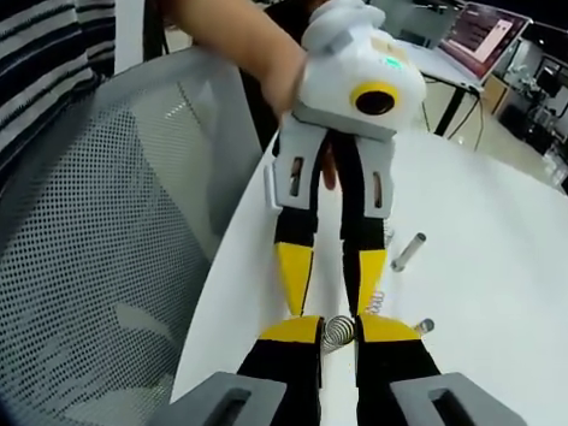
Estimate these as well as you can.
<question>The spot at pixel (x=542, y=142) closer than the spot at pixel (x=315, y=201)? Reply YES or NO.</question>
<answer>NO.</answer>
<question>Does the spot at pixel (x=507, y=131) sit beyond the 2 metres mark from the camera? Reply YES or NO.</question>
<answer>YES.</answer>
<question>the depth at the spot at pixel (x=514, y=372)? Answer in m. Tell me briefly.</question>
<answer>It's about 0.161 metres away.</answer>
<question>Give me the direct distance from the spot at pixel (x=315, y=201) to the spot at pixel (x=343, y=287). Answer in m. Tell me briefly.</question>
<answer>0.119 metres</answer>
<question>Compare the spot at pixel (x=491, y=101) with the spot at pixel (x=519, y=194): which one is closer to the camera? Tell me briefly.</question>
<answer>the spot at pixel (x=519, y=194)</answer>
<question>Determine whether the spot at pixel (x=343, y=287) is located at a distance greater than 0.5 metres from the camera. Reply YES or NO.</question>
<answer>NO.</answer>
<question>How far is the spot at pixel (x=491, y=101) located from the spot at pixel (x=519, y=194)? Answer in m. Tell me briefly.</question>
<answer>Just about 4.455 metres.</answer>
